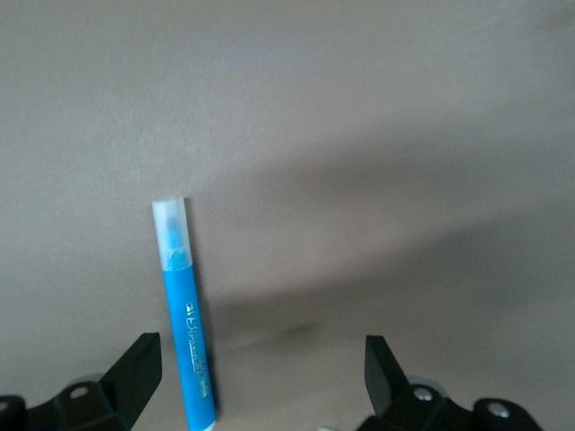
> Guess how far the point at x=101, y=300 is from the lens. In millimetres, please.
193 millimetres
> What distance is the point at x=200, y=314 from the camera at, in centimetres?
19.2 centimetres
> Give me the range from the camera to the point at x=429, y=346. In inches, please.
7.6 inches
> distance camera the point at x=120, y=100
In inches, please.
6.8 inches
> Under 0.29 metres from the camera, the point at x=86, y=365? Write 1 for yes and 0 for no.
1
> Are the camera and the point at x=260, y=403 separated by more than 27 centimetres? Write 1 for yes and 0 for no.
0
